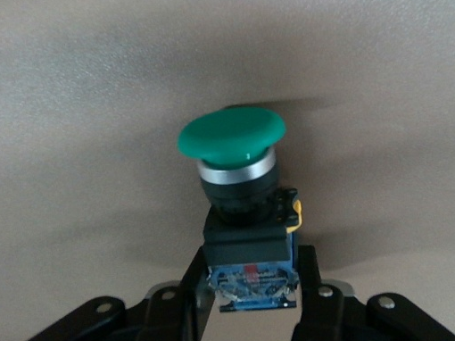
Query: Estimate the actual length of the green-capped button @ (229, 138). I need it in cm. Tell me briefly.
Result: Around 3.8 centimeters, longest side.
